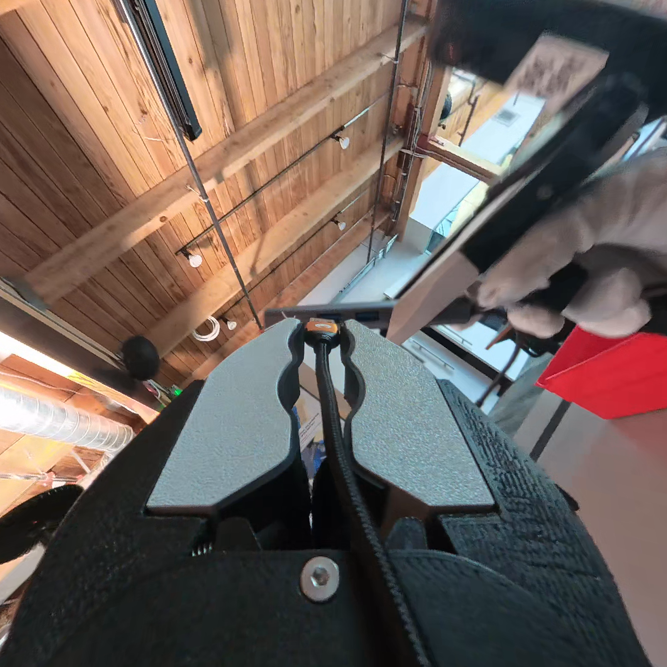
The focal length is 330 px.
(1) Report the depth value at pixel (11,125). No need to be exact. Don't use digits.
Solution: One hundred eighty-one centimetres
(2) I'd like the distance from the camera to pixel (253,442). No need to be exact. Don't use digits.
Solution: Seven centimetres
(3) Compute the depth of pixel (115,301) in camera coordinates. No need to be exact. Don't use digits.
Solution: Two hundred ninety-four centimetres
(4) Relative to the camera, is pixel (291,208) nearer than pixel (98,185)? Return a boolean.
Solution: False
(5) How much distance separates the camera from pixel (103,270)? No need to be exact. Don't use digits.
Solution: Two hundred sixty-nine centimetres
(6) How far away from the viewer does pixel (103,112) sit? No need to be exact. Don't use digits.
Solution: Two hundred twelve centimetres
